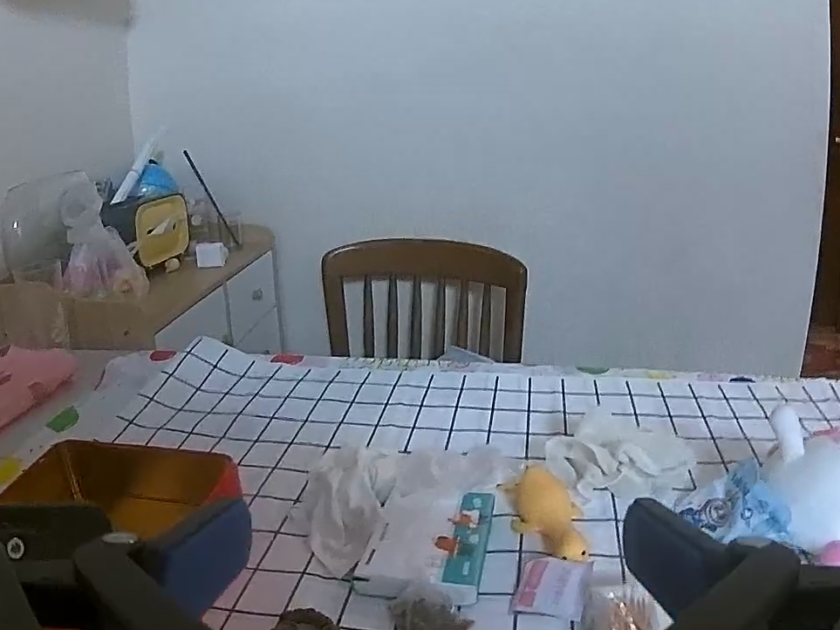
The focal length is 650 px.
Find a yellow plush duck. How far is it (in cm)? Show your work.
Location: (546, 500)
Endpoints: (515, 526), (578, 506)
Span in the image = sqrt((578 - 515)^2 + (526 - 506)^2) = 66 px
True span: about 5.2 cm
Distance from the camera = focal length * true span / span in the image = 650 * 5.2 / 66 = 51.2 cm
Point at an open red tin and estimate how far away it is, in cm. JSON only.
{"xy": [223, 478], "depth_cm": 45.8}
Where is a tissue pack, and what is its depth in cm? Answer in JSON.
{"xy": [446, 544], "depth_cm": 45.0}
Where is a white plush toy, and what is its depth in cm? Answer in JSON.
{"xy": [825, 487], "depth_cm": 41.3}
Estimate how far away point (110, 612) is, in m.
0.069
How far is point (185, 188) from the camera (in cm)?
138.9
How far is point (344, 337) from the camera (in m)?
1.459
